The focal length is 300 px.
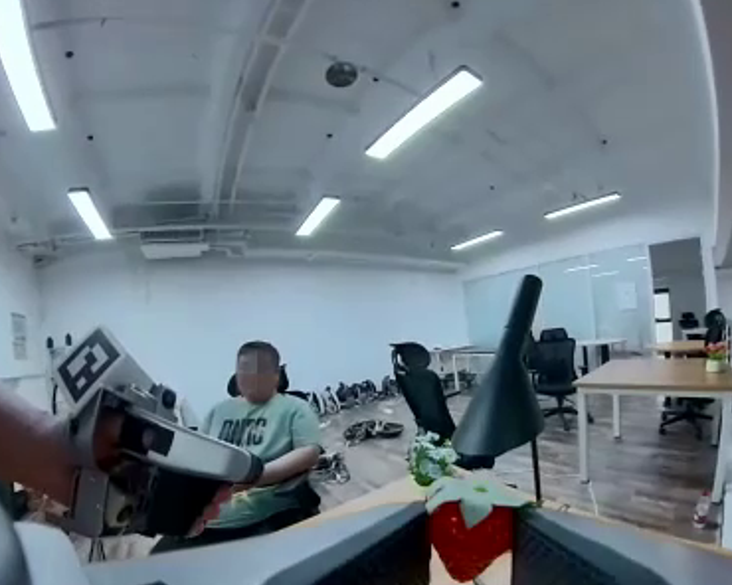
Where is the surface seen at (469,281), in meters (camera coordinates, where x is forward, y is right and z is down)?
(6.447, 2.275, -0.301)

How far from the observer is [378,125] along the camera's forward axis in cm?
355.8

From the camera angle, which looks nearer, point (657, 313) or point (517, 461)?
point (517, 461)

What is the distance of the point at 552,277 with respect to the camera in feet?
16.12

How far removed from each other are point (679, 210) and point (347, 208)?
5800 millimetres

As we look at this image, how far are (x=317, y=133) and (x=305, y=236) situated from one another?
7.253 ft

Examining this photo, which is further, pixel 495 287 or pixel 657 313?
pixel 495 287

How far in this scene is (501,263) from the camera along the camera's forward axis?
5.85 meters

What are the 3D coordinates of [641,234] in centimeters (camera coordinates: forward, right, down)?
(354.8, 432.7, -125.5)

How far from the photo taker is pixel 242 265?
5.35 metres

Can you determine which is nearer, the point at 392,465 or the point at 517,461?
the point at 517,461

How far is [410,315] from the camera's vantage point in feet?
21.35

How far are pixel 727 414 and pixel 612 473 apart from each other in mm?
965

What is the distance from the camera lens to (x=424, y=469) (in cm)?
60.4

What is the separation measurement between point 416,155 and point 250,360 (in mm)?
3785

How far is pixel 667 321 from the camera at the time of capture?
10.473ft

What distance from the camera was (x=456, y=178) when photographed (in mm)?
4788

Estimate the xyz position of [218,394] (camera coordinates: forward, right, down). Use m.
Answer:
(4.547, -2.354, 1.446)

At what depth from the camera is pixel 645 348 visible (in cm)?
316.9

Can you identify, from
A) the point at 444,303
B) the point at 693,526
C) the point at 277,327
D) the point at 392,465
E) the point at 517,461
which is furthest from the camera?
the point at 444,303

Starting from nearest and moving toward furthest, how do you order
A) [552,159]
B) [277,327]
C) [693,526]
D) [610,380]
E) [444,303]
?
[693,526] → [610,380] → [552,159] → [277,327] → [444,303]

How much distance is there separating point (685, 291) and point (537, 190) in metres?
3.22

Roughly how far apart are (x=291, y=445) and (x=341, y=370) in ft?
15.03
